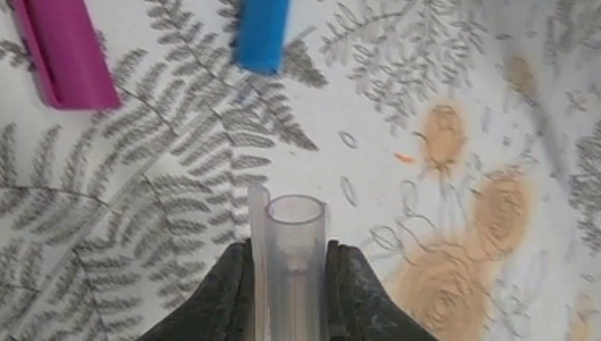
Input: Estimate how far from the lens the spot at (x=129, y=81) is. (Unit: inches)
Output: 6.5 in from the camera.
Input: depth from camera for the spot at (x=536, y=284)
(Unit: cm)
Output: Roughly 25.2 cm.
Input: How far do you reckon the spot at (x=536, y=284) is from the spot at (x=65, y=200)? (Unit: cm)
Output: 17.4 cm or so.
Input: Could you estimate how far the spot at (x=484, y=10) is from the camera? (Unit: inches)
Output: Close to 9.3 in.
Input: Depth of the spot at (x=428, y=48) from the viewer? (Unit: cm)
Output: Approximately 22.1 cm.
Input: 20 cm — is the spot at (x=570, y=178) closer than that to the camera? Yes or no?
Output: No
